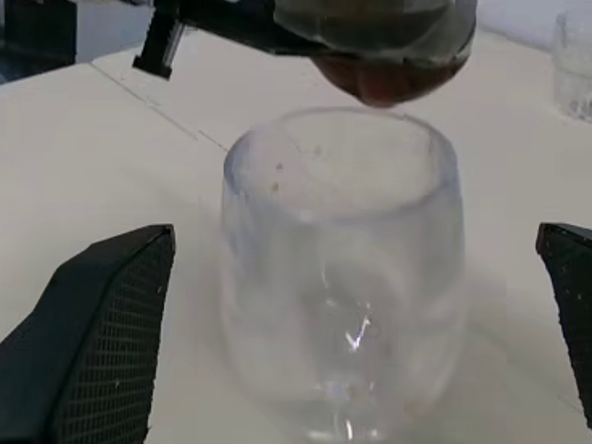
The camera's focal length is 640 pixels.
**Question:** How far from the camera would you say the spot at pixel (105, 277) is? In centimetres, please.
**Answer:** 7.6 centimetres

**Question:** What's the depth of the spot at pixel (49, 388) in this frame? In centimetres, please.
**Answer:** 6.1 centimetres

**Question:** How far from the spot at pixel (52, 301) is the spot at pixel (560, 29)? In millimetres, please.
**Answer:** 569 millimetres

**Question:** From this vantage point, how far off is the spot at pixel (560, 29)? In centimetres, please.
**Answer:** 54.8 centimetres

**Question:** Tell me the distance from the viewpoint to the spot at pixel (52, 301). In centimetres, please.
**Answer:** 7.3 centimetres

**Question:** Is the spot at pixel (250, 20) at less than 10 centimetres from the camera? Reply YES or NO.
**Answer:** NO

